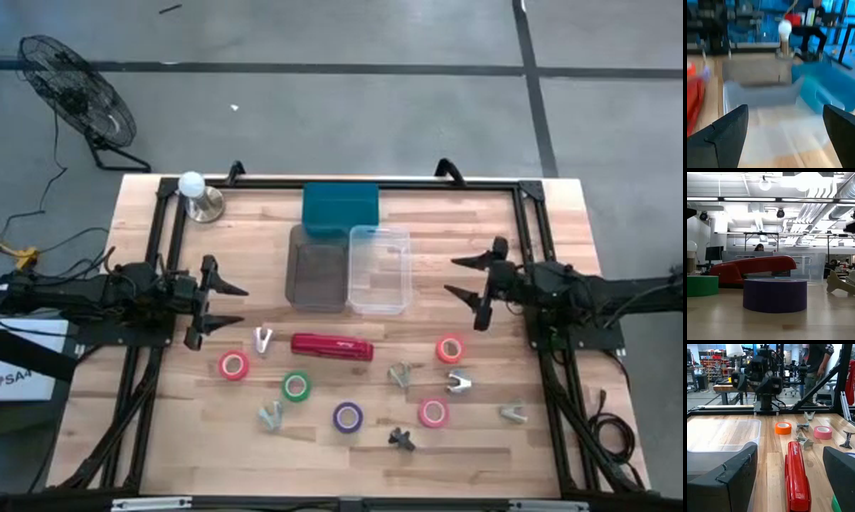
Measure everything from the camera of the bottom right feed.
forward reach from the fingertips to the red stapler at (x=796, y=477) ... 12.1 cm
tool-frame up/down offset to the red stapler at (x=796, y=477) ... 11.2 cm down
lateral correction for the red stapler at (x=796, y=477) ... 2.1 cm to the right
